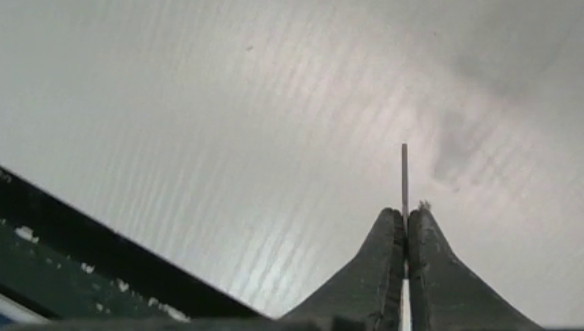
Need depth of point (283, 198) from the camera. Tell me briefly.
Looking through the camera, point (283, 198) is about 233mm away.
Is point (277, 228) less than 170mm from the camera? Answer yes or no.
no
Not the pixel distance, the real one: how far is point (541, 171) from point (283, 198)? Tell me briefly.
Point (283, 198) lies at a distance from point (541, 171) of about 98mm.
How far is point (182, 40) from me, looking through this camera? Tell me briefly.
Point (182, 40) appears at a camera distance of 218mm.
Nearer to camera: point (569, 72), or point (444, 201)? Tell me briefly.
Of point (569, 72) and point (444, 201), the one in front from the camera's view is point (569, 72).
